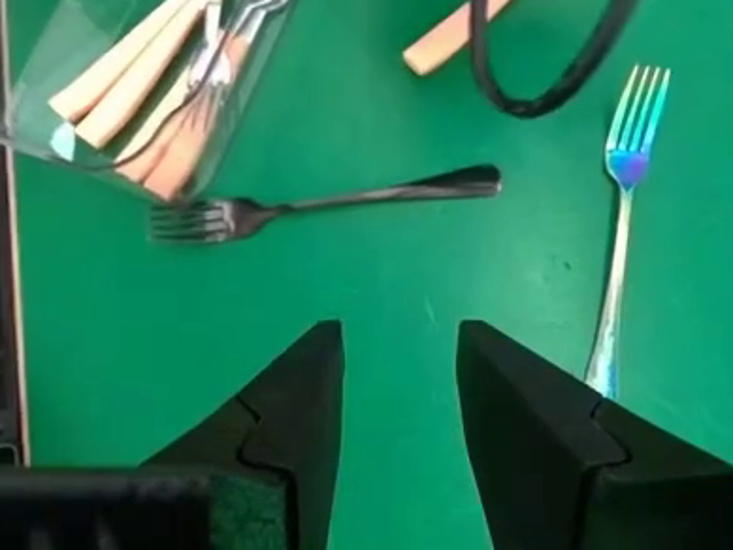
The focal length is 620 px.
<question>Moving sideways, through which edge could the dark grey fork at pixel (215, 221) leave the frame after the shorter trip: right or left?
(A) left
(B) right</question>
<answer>(A) left</answer>
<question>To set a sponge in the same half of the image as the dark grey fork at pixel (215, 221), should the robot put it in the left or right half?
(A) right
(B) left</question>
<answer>(B) left</answer>
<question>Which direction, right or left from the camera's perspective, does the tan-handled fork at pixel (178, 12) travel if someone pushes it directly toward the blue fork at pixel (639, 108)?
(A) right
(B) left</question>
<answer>(A) right</answer>
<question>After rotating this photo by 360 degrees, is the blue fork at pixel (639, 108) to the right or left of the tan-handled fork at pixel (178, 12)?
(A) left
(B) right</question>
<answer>(B) right</answer>
